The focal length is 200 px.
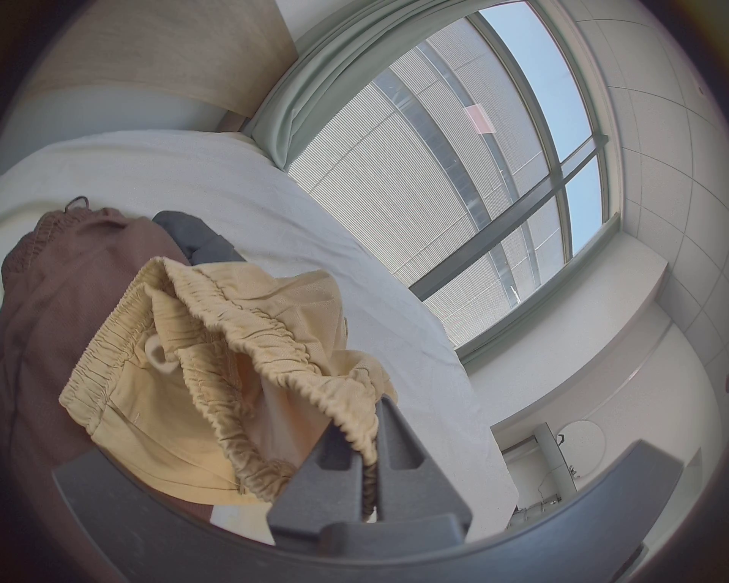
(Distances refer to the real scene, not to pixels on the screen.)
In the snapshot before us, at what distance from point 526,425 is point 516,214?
2299 millimetres

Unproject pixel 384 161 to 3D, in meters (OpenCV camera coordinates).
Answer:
(0.121, -0.756, 1.008)

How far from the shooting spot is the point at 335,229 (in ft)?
2.98

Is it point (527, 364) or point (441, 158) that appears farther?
point (527, 364)

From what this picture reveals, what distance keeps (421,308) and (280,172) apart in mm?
1198

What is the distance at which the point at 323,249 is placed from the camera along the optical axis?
633mm

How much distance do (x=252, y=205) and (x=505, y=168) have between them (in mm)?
1620

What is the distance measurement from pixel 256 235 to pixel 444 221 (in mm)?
1285

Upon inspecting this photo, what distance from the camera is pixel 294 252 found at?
0.47 m

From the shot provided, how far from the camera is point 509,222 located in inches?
49.31

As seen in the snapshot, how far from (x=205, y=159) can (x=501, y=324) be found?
2.39 metres

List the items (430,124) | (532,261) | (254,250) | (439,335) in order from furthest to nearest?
1. (532,261)
2. (439,335)
3. (430,124)
4. (254,250)

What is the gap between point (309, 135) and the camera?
79.2cm

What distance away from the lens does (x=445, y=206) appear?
123.7cm

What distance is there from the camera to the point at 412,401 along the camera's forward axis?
0.46 meters

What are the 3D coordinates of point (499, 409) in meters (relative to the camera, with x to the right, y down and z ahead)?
(1.320, 1.139, 1.496)

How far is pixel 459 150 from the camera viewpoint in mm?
1004

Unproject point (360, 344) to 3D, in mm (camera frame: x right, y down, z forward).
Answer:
(-8, 121, 455)

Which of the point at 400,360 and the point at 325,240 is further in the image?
the point at 325,240

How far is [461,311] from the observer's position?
172.5 cm

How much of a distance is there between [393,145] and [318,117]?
0.44 m

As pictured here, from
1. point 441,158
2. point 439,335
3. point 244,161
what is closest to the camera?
point 244,161

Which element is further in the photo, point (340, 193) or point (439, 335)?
point (439, 335)
